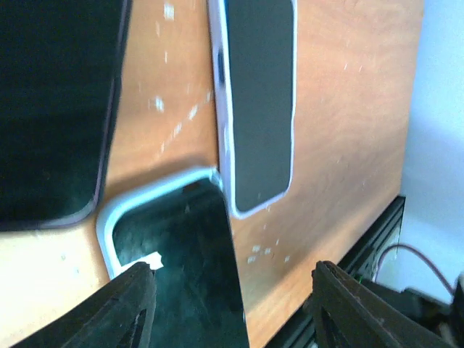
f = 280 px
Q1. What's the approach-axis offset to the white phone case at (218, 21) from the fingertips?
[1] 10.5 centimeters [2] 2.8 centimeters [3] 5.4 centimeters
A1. [1] 10.5 centimeters

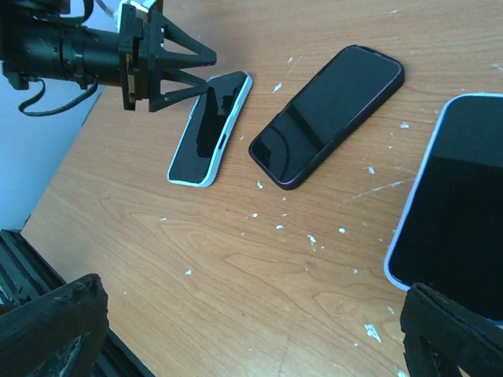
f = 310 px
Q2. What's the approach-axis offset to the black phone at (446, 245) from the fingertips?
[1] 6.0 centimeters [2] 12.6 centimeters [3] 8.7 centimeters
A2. [3] 8.7 centimeters

